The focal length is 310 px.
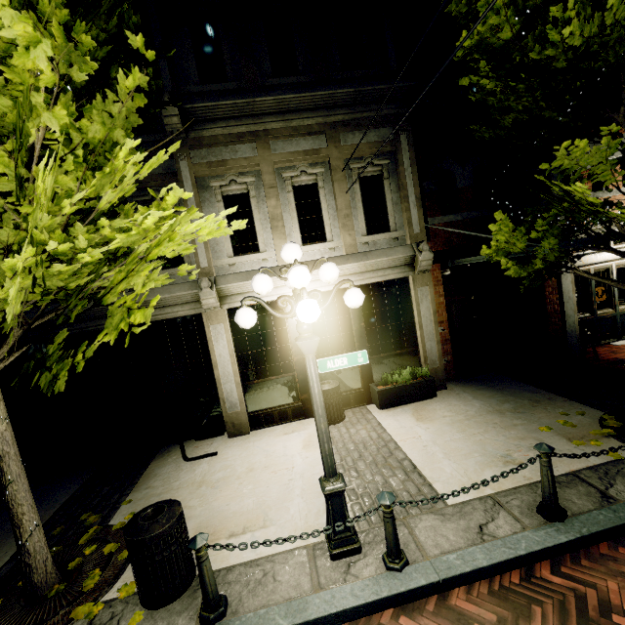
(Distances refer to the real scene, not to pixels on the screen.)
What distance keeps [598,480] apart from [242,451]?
583cm

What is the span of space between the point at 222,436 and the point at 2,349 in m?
4.86

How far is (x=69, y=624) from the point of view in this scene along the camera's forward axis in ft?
11.2

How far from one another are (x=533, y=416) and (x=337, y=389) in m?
3.81

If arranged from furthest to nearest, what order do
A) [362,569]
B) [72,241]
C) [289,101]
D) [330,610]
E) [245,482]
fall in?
[289,101]
[245,482]
[362,569]
[330,610]
[72,241]

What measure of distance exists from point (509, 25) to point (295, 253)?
413 centimetres

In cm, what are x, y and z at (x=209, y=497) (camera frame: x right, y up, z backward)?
(-172, -309, -522)

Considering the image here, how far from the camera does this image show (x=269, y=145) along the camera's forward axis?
6957 millimetres

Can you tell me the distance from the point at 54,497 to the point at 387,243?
28.9ft

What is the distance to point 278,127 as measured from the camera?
6.96 metres

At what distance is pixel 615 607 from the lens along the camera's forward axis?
2834mm

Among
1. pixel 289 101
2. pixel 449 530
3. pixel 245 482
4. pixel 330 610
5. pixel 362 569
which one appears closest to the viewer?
pixel 330 610

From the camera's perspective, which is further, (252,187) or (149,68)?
(252,187)

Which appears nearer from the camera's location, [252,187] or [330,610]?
[330,610]

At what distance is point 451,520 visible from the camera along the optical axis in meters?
3.91

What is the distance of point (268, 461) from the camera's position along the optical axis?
6.02 m

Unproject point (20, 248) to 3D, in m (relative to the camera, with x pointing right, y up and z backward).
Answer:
(-2.56, 0.56, -2.73)

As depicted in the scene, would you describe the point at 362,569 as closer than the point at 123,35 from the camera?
Yes

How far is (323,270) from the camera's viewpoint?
349cm

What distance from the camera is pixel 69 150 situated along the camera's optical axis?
2666 millimetres

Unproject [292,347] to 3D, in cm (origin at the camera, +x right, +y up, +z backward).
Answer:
(-48, -83, -745)

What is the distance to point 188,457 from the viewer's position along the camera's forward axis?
22.1 feet

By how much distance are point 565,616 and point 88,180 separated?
5.97 meters
